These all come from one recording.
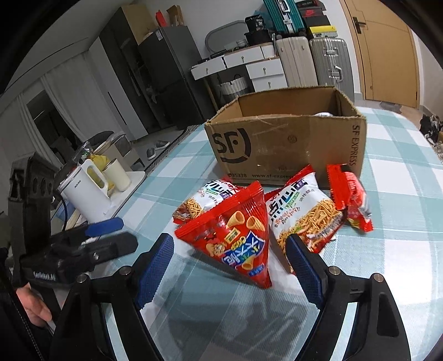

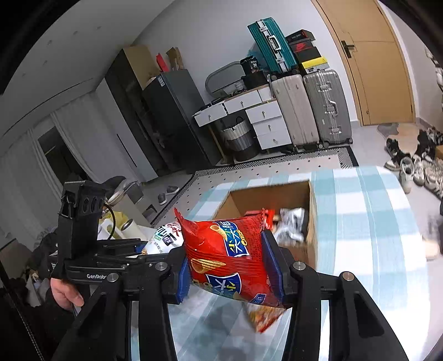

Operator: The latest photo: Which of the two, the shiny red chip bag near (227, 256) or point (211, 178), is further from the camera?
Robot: point (211, 178)
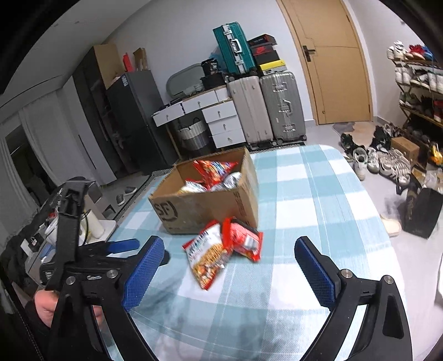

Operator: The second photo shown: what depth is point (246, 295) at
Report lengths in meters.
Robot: 0.098 m
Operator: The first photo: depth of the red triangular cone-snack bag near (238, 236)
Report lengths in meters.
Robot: 0.152 m
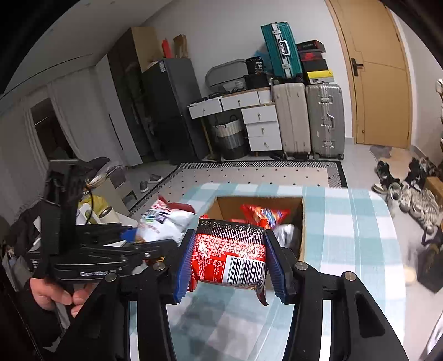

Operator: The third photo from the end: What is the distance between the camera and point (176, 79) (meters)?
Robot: 2.042 m
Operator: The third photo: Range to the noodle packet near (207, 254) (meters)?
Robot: 0.268 m
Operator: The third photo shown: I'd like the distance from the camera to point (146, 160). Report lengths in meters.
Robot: 2.593 m
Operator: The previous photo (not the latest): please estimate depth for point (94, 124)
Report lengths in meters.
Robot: 2.248 m
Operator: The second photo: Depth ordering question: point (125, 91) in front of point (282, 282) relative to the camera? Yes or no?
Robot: no
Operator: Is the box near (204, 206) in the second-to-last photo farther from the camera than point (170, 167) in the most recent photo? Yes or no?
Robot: no
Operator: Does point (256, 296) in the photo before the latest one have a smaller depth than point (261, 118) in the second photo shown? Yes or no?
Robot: yes
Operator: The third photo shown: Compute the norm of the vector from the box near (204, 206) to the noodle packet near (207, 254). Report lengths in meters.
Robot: 0.095 m
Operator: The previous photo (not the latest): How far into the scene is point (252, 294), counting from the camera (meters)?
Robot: 0.228 m
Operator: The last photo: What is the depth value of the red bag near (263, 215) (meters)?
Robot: 0.343 m
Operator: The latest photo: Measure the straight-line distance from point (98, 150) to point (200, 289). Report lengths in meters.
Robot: 3.743 m
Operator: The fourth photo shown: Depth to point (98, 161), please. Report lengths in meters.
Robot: 1.730 m
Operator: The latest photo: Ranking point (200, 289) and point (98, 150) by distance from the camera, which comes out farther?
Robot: point (98, 150)
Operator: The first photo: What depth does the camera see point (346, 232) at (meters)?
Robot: 0.167 m
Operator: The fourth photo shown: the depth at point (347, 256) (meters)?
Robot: 0.299 m
